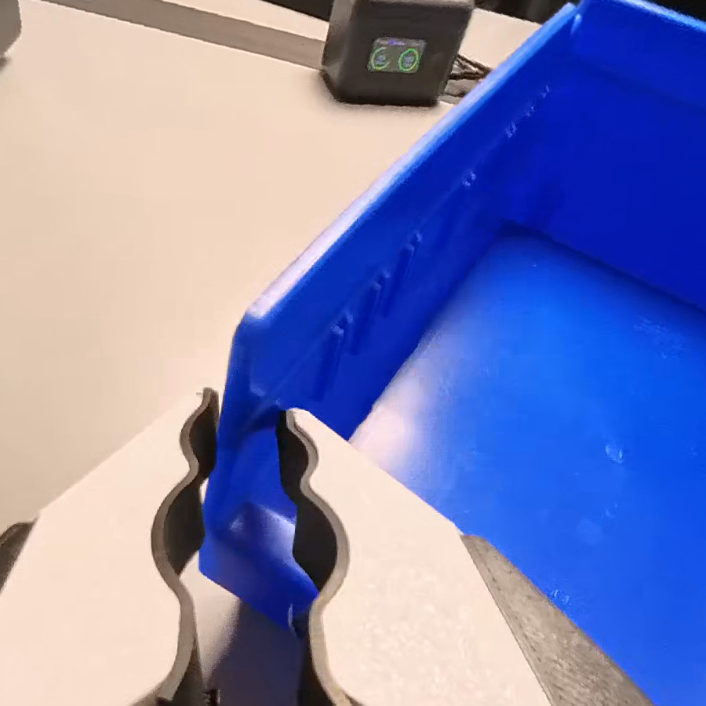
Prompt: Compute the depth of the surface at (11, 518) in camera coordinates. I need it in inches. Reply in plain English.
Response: From the viewpoint of this photo, the surface at (11, 518) is 7.1 inches away.

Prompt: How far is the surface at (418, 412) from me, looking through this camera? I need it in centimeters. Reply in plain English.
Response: The distance from the camera to the surface at (418, 412) is 25.3 centimeters.

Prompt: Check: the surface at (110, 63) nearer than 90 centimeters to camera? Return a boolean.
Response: True

